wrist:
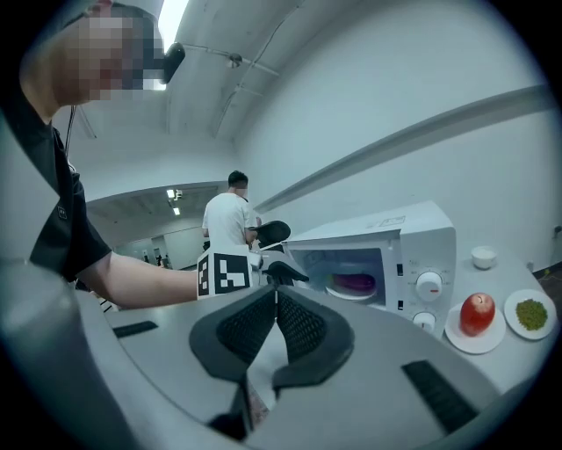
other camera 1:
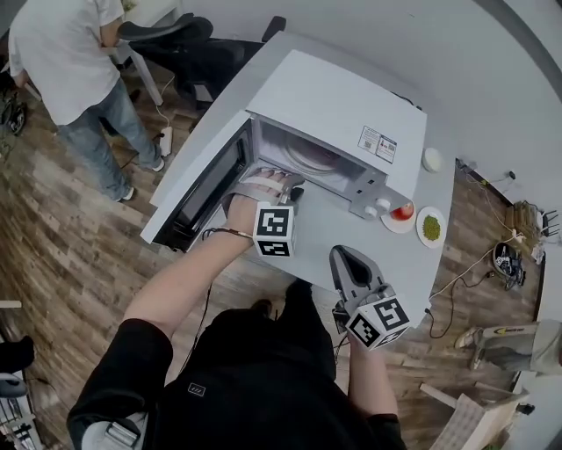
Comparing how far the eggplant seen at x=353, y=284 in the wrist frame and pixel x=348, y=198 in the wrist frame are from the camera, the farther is pixel x=348, y=198 in the wrist frame.
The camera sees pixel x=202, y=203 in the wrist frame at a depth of 4.69 meters.
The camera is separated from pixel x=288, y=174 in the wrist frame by 1.65 meters.
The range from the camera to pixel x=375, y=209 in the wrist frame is 1.09 meters.
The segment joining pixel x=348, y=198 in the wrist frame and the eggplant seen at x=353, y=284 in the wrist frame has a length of 1.14 meters.
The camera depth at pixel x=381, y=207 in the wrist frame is 1.05 meters.
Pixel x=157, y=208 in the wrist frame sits 4.04 meters from the camera.
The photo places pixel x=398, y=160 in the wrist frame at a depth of 0.84 meters.
